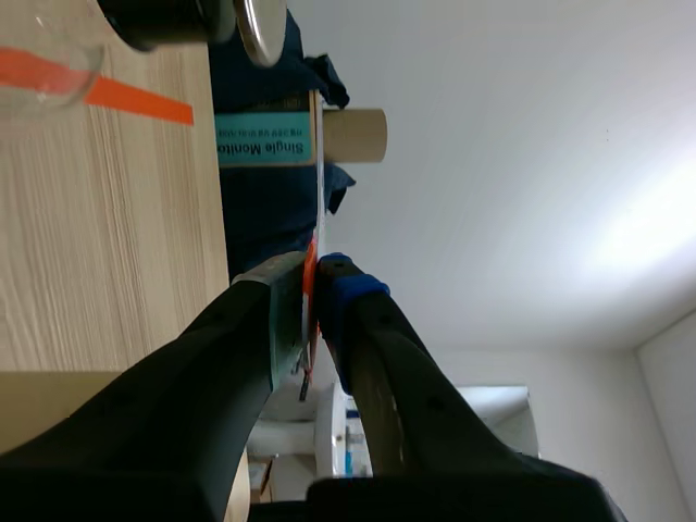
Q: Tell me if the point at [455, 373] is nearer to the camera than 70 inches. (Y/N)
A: N
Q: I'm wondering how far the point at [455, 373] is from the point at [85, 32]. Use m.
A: approximately 2.424 meters
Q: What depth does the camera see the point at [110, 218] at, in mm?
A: approximately 288 millimeters
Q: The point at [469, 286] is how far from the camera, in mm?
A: approximately 1826 millimeters
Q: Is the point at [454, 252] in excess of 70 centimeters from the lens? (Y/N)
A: Y
